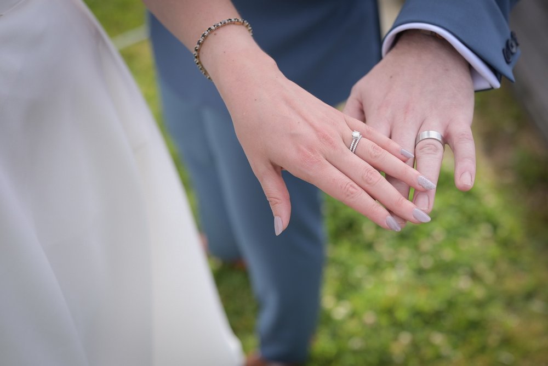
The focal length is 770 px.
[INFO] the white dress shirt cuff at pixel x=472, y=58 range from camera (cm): 52.1
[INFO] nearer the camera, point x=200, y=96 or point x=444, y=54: point x=444, y=54
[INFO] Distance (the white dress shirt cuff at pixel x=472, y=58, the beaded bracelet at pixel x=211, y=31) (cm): 17.9
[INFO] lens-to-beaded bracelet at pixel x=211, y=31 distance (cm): 53.3
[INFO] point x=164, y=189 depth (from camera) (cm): 61.9
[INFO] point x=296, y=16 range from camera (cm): 62.3
